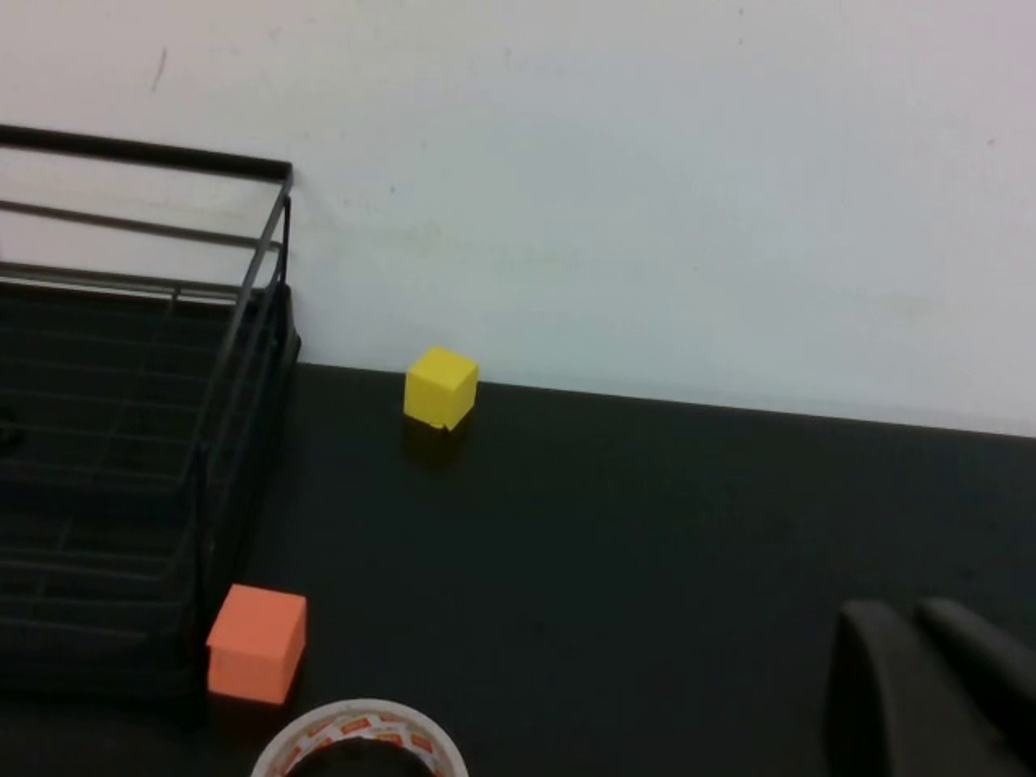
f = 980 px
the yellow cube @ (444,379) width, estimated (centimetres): 4.9
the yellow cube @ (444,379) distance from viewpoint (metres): 0.640
